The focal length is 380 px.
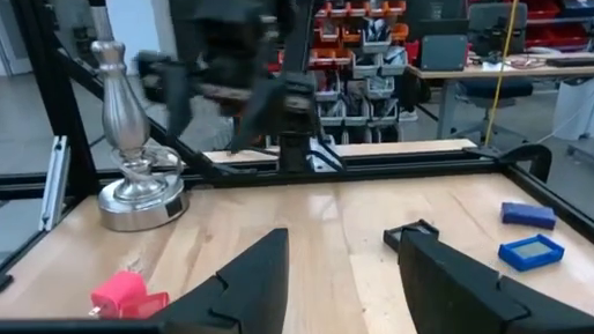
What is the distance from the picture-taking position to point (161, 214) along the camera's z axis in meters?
0.520

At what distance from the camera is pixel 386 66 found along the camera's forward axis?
2.025 metres

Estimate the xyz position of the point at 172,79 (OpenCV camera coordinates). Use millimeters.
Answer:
(-118, -83, 358)

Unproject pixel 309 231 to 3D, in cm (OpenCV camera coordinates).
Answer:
(1.6, 8.6, 49.3)

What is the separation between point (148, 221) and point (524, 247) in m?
0.474

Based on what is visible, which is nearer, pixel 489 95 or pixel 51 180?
pixel 51 180

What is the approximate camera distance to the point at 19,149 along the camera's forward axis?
3146 mm

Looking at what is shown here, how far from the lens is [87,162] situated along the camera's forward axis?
0.611 m

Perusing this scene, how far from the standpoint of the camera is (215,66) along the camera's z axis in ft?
1.213

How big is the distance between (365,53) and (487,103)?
1093mm

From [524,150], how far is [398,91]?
159.1cm

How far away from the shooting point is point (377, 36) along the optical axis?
198.4 centimetres

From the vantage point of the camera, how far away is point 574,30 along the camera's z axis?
12.429ft

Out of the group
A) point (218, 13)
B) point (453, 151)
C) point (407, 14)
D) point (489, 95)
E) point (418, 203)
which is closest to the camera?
point (218, 13)

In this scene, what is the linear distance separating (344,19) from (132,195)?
5.758 ft

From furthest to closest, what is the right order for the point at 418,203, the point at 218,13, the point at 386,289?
the point at 418,203 > the point at 386,289 > the point at 218,13

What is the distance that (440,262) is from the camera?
0.254 feet

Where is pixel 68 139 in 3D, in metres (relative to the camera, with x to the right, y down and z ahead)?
(-0.356, -0.043, 0.588)

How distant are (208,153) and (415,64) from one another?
1664mm

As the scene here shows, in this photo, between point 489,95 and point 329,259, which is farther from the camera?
point 489,95

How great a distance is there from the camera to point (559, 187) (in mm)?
2271

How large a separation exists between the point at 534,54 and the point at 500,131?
0.921 metres

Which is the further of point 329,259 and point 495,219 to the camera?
point 495,219
